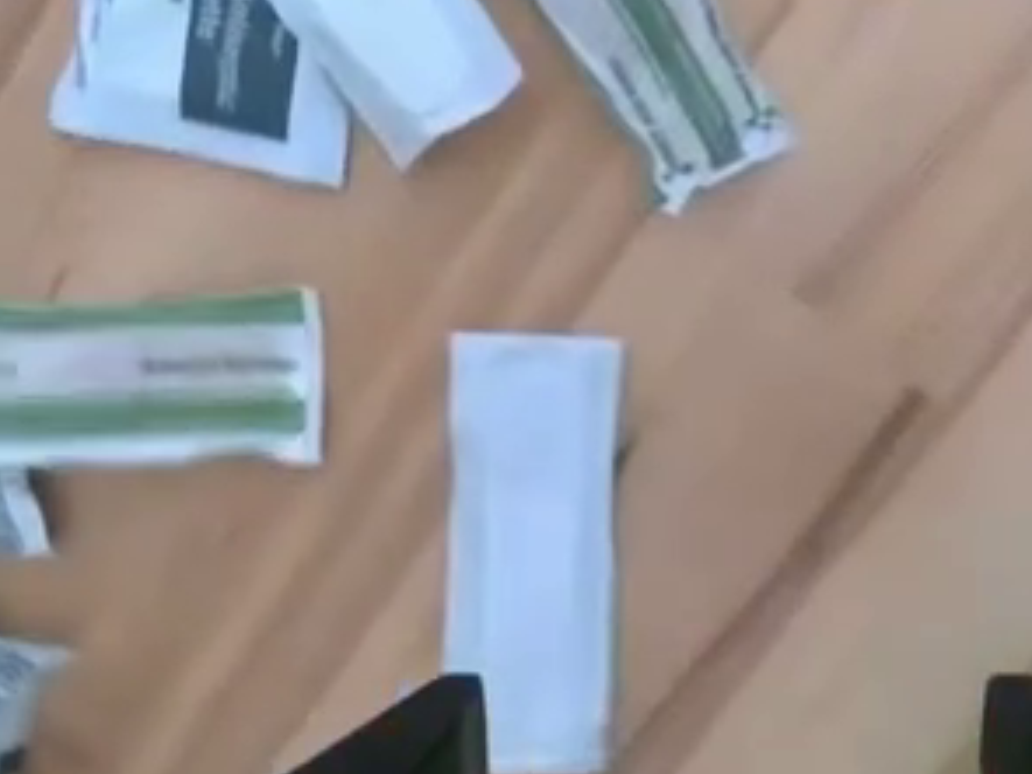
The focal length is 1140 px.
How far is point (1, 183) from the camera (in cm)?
21.1
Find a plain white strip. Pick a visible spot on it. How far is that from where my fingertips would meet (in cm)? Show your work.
Where the fingertips would meet: at (747, 734), depth ≈ 11.0 cm
Plain white strip: at (533, 548), depth ≈ 22.2 cm
Forward = object depth - fingertip depth = 22.2 - 11.0 = 11.2 cm
Right of the fingertips ≈ -3.1 cm
Down from the fingertips ≈ -1.7 cm
Total distance = √(forward² + right² + down²) = √(11.2² + (-3.1)² + (-1.7)²) = 11.7 cm
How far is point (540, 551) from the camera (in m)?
0.223
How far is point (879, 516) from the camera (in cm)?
22.2
